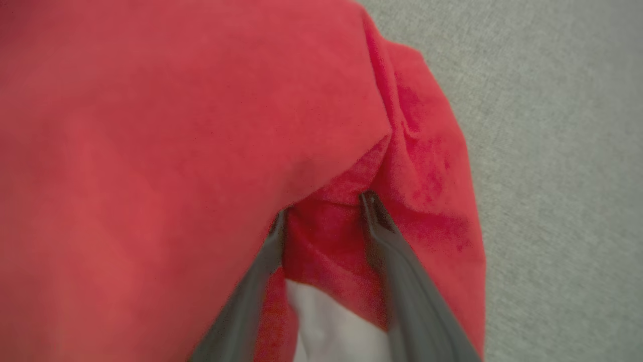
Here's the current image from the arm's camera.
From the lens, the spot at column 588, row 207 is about 0.108m away.
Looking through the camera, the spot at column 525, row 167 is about 0.105m away.
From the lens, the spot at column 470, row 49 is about 0.107m away.
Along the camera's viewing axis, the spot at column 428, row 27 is 0.105m out.
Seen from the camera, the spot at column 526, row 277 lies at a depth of 0.102m.
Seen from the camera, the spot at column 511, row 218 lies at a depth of 0.102m.
